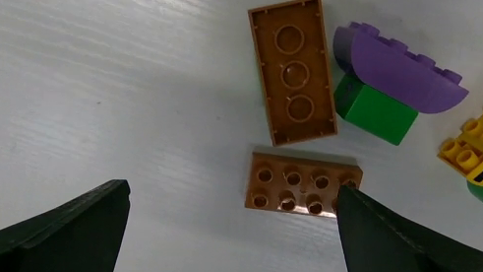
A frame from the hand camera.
* **TCP to the green brick located at 365,106 along tool axis:** 4.8 centimetres
* **the green brick located at 365,106 offset from gripper (L/R):** 6.2 centimetres right
* **end effector to the orange-brown lego located at 288,30 axial:** 6.7 centimetres
